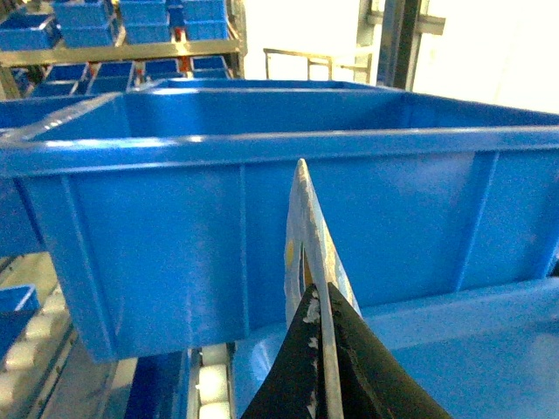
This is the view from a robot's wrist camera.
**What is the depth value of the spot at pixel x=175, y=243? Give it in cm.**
about 23.9 centimeters

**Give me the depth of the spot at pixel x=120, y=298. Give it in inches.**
about 9.8 inches

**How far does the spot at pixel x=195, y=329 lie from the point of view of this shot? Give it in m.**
about 0.276 meters

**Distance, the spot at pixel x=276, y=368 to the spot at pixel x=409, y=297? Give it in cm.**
about 28.3 centimeters

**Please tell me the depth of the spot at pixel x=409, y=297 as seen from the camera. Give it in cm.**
about 32.2 centimeters

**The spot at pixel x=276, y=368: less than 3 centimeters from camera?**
nope

